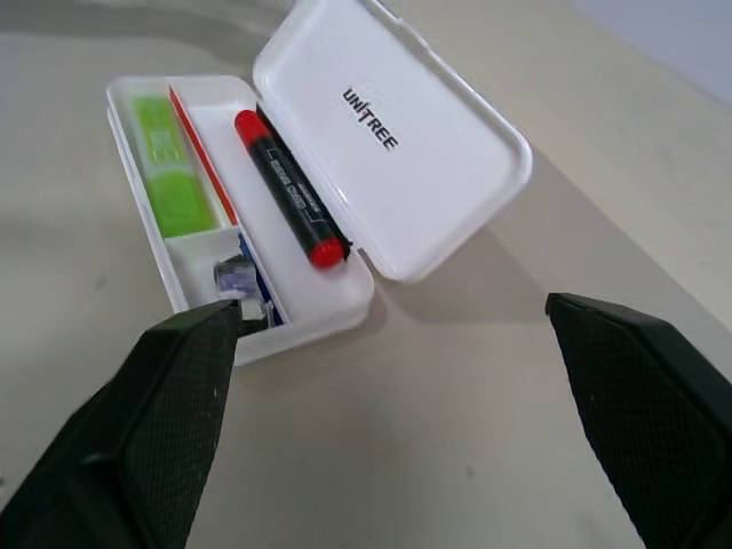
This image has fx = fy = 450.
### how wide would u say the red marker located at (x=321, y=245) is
0.017 metres.

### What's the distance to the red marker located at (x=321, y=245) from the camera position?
0.220 metres.

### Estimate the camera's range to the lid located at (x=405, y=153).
0.225 metres.

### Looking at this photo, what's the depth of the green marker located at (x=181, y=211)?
0.221 metres.

